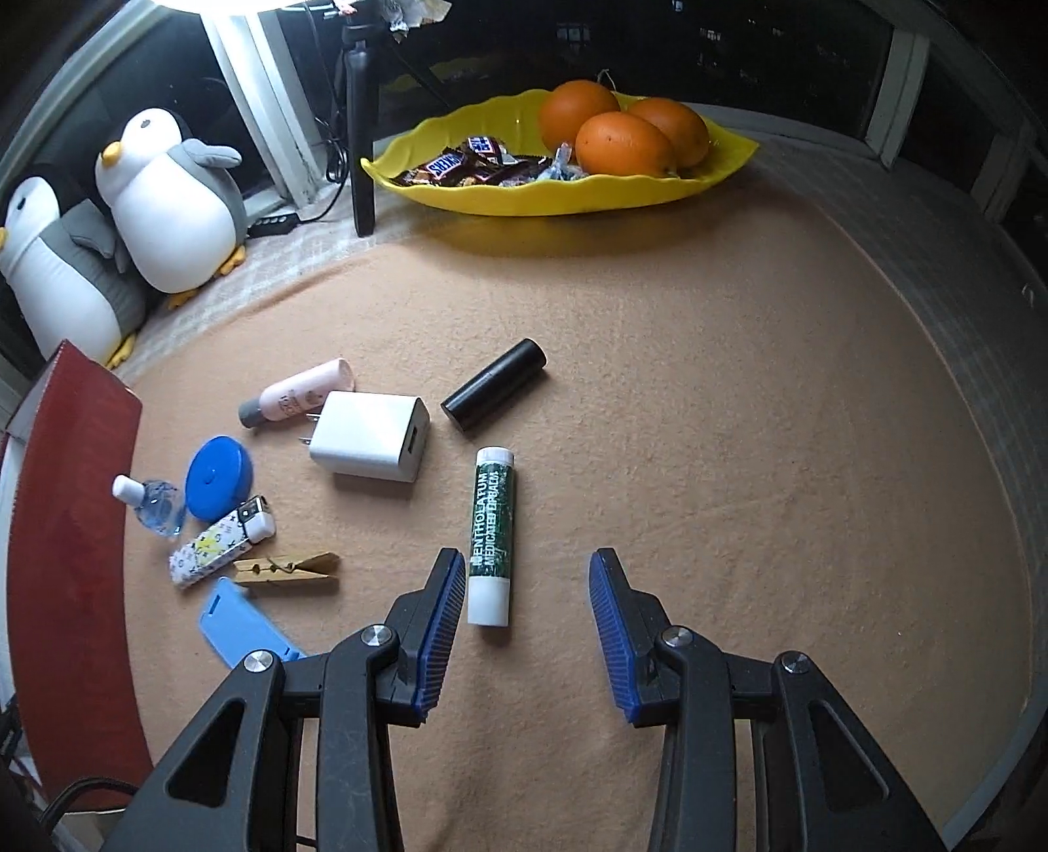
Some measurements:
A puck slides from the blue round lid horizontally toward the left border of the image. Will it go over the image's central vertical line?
No.
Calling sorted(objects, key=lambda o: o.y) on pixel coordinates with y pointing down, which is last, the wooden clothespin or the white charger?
The wooden clothespin.
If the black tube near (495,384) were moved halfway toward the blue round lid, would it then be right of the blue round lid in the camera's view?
Yes.
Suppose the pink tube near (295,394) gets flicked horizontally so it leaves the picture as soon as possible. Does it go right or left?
Left.
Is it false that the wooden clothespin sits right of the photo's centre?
Yes.
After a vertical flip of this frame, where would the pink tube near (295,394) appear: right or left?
Left.
